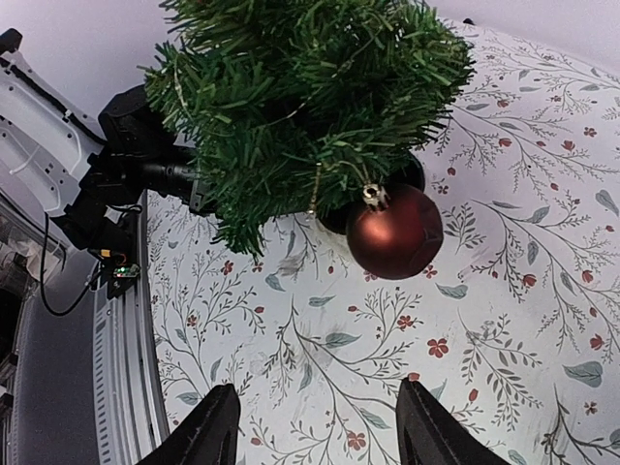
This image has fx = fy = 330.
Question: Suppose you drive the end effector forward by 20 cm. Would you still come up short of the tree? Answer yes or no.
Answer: no

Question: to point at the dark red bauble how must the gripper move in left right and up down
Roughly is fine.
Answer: right 4 cm and up 1 cm

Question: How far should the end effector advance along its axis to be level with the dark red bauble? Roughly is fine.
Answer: roughly 9 cm

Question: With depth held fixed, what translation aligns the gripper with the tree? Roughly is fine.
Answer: left 2 cm and up 9 cm

